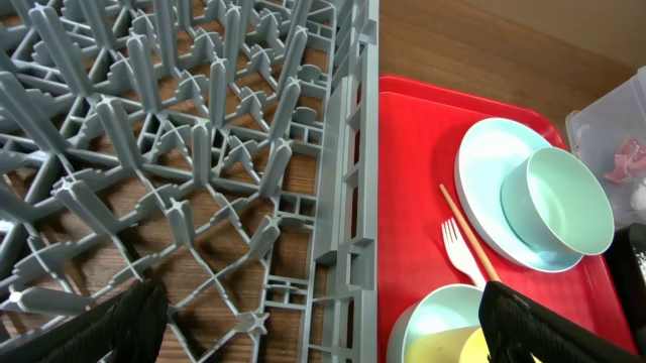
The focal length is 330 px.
What is the remaining forward travel for the fingers to reach the grey rack at (66, 33)? (in cm) Answer in a sentence.
=> I'd say 16.0 cm.
From where this photo was taken, how far away is the small bowl at (557, 210)? (in cm) Answer in a sentence.
=> It's roughly 38.9 cm from the lens.
Euclidean distance, fingertips → the red tray at (429, 114)? (in cm) Answer in a sentence.
=> That's about 34.0 cm.
How far do I shift left or right to line up with the small bowl at (557, 210)? (in cm) Tell me briefly.
=> Looks like 28.1 cm right.
